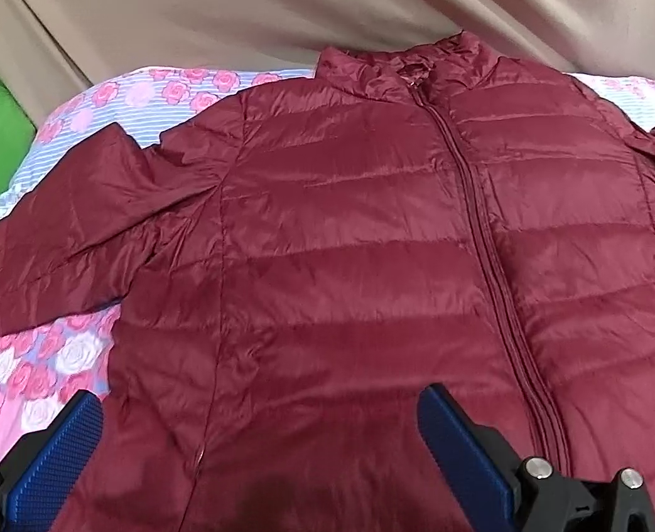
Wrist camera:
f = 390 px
(1) What's the depth of the point at (232,472) in this frame?
Solution: 167mm
(2) Which sits further from the lens, the point at (540,29) or the point at (144,251)?
Solution: the point at (540,29)
(3) am i right that the point at (216,399) is further from camera than the point at (142,268)
Solution: nope
(4) So how far away from us is the point at (22,416) in this picture?
Solution: 193mm
(5) How far apart, point to point, are the point at (142,268) and the point at (232,472)?
Solution: 166mm
(6) Measure how far the point at (364,376) and the point at (22,416) are from each other.
Solution: 229mm
(7) 83mm — is the point at (364,376) closer than that to the camera?
Solution: nope
